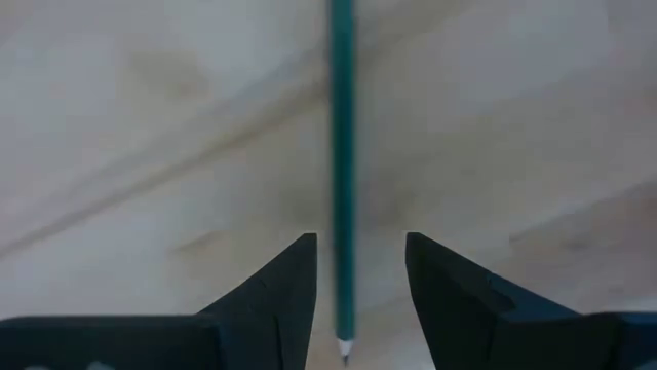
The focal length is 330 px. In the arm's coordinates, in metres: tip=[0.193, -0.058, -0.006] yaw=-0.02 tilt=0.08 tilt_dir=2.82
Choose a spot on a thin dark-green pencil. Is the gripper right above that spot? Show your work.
Thin dark-green pencil: at (341, 154)
Going straight down, the gripper lands at: (360, 227)
Offset right in the picture: about -0.008 m
Offset up in the picture: about 0.027 m
Picture right, in the arm's axes = (cos(yaw), sin(yaw)) = (cos(-0.02), sin(-0.02)) = (1.000, -0.020)
Picture up, in the arm's axes = (-sin(yaw), cos(yaw)) = (0.020, 1.000)
Move = offset right * picture right + offset up * picture up = -0.008 * (1.000, -0.020) + 0.027 * (0.020, 1.000) = (-0.007, 0.027) m
Target = tip + move = (0.193, -0.058) + (-0.007, 0.027) = (0.186, -0.031) m
Distance to move = sqrt((-0.007)^2 + 0.027^2) = 0.028 m
Lined up (within 0.02 m)? 0.028 >= 0.02, so no
